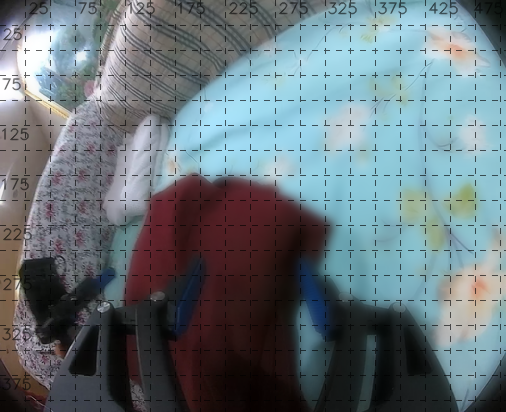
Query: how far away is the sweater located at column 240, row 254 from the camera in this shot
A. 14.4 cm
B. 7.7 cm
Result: A.
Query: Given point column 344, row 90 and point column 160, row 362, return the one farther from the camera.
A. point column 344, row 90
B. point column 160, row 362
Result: A.
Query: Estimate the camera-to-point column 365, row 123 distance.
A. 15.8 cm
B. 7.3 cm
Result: A.
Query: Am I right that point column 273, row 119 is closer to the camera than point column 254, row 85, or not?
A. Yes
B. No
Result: A.
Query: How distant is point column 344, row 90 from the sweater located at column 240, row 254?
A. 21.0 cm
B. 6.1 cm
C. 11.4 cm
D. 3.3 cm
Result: A.
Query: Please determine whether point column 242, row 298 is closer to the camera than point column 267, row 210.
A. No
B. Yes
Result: B.
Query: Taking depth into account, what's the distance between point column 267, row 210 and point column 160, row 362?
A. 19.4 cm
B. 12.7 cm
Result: B.
